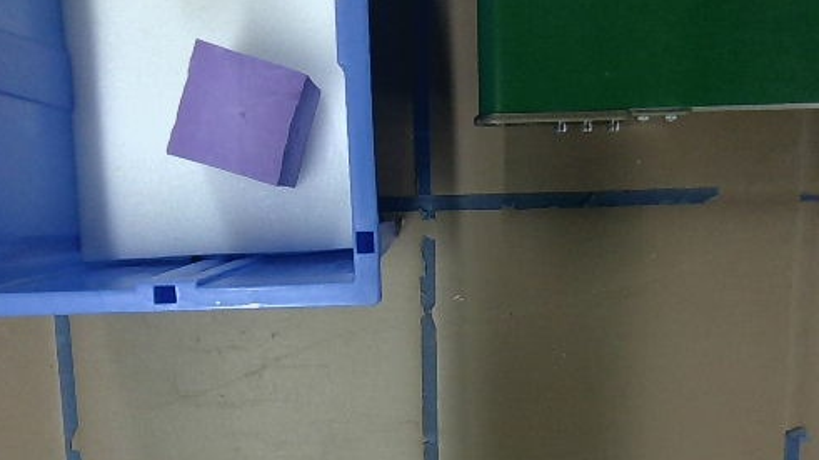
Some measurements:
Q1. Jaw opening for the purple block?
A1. About 2.9 inches.

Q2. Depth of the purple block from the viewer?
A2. About 16.0 inches.

